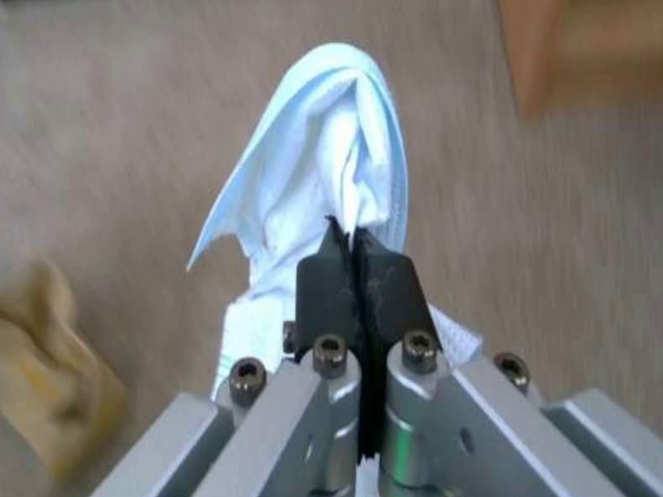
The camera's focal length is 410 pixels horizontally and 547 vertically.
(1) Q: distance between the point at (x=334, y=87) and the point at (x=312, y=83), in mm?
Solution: 8 millimeters
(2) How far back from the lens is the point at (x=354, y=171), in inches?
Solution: Close to 5.0 inches.
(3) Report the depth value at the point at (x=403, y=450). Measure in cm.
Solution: I'd estimate 9.5 centimeters.
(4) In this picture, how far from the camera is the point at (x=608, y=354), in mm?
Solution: Roughly 359 millimeters from the viewpoint.
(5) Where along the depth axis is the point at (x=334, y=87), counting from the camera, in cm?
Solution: The depth is 12.4 centimeters.
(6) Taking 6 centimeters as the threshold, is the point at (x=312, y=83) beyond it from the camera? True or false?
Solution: True
